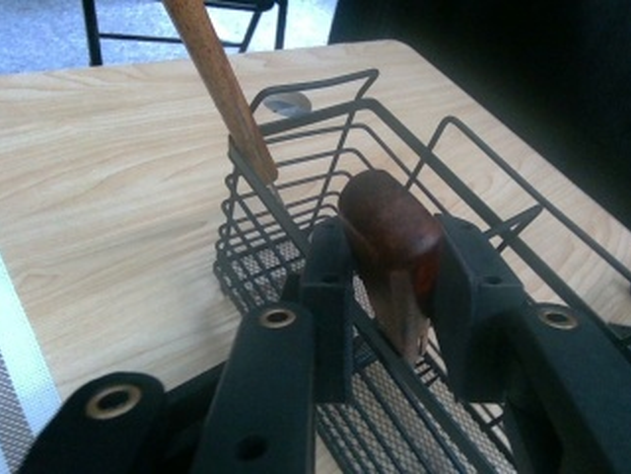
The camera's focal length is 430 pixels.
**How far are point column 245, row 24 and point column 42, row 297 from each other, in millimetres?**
about 1678mm

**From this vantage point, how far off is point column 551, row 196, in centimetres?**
about 43.2cm

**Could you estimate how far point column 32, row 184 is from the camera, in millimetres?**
about 288mm

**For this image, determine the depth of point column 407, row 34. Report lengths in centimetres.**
about 145.0cm

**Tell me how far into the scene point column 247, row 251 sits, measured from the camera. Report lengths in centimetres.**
about 28.0cm

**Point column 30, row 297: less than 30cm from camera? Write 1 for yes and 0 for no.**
1

